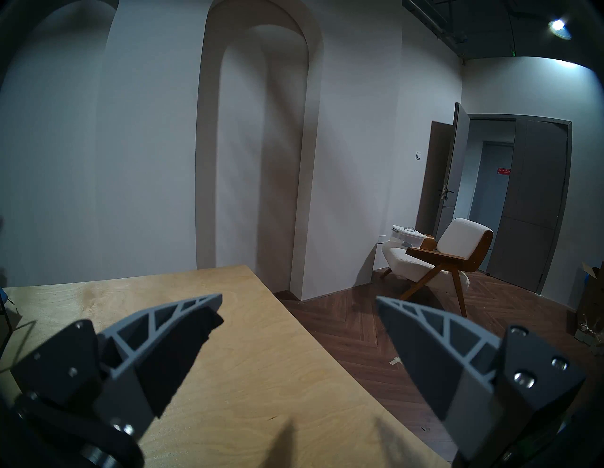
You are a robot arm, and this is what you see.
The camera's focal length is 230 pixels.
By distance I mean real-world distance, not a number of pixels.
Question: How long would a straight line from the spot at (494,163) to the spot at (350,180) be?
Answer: Roughly 13.5 ft.

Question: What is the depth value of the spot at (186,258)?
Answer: Roughly 4.2 ft.

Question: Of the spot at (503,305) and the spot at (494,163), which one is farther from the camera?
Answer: The spot at (494,163).

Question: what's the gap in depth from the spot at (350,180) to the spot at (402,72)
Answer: Roughly 1.0 ft.

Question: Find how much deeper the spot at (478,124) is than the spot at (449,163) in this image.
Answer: Roughly 4.3 ft.

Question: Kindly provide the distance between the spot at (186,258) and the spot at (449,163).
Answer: Roughly 9.7 ft.

